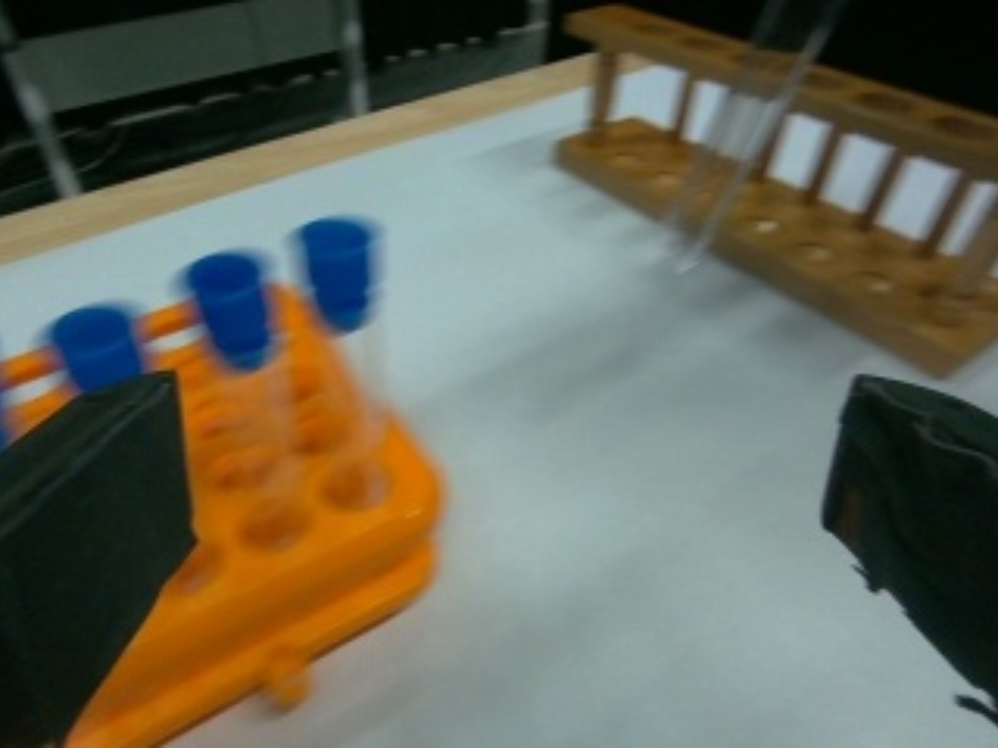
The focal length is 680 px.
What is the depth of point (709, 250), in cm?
33.9
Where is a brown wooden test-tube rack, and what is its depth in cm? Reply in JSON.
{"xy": [918, 297], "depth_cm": 28.9}
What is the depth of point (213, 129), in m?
1.957
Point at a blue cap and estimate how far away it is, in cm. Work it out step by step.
Location: (226, 275)
Opposite edges: (217, 253), (255, 369)
Size in the image = √((255 - 217)² + (369 - 253)²) = 122 px
True size ≈ 2.3 cm
Distance = focal length · true size / size in the image = 680 · 2.3 / 122 = 12.8 cm
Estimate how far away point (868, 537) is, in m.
0.081
